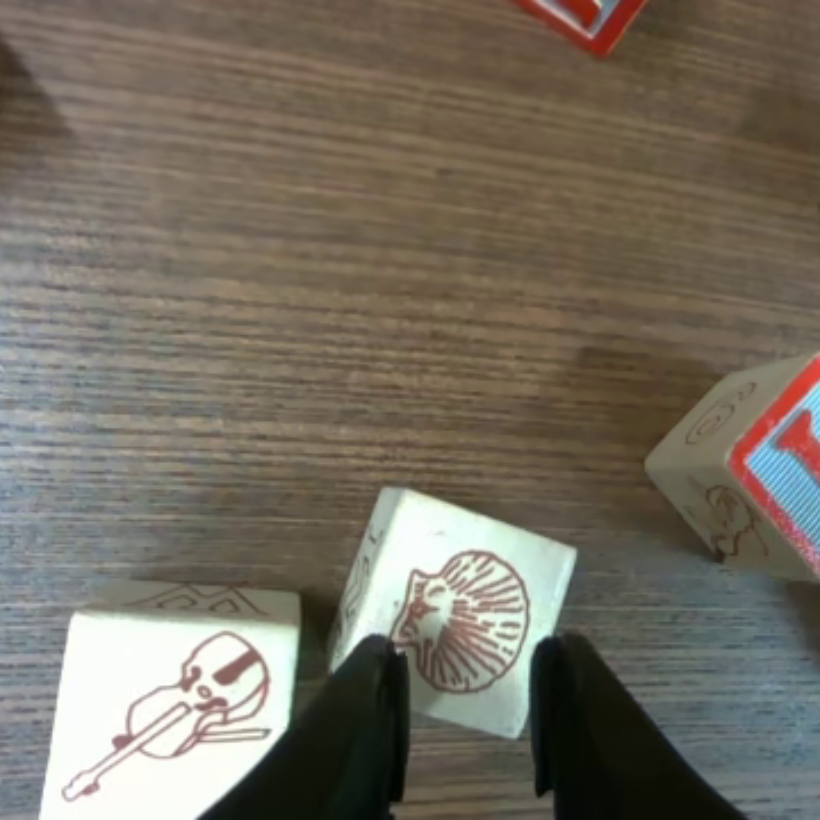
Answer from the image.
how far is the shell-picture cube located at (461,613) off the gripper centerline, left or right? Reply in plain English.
The left-right offset of the shell-picture cube located at (461,613) with respect to the end effector is 0.2 cm left.
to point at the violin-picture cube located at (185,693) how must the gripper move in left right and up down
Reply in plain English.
Before approaching the violin-picture cube located at (185,693), the arm must first move 4.1 cm left and 0.9 cm down.
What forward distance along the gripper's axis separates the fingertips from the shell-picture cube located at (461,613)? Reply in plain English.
The approach depth from the fingertips to the shell-picture cube located at (461,613) is about 1.5 cm.
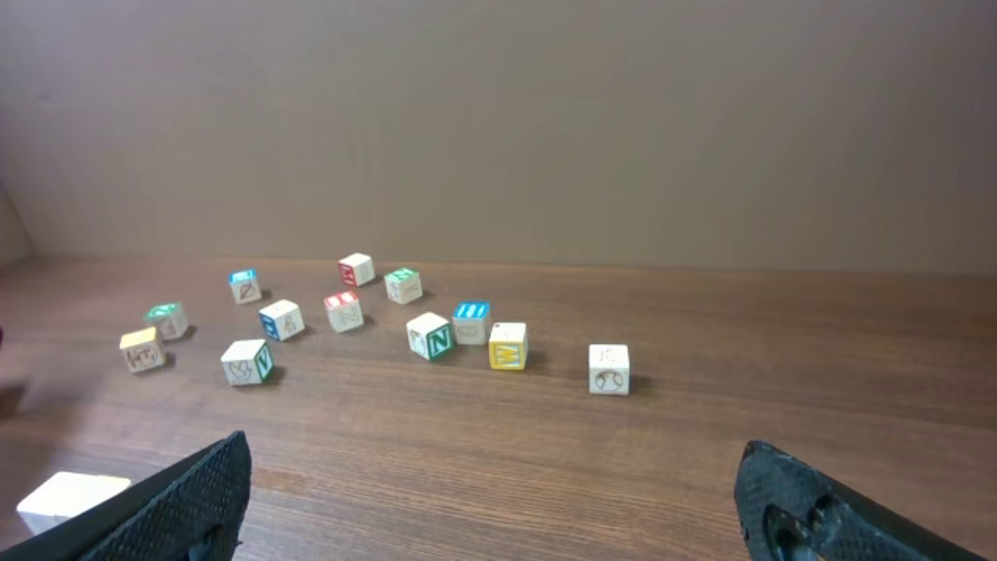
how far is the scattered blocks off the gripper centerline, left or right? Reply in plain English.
The left-right offset of the scattered blocks with respect to the end effector is 6.1 cm left.
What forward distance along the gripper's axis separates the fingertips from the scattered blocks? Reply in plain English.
The approach depth from the fingertips to the scattered blocks is about 32.6 cm.
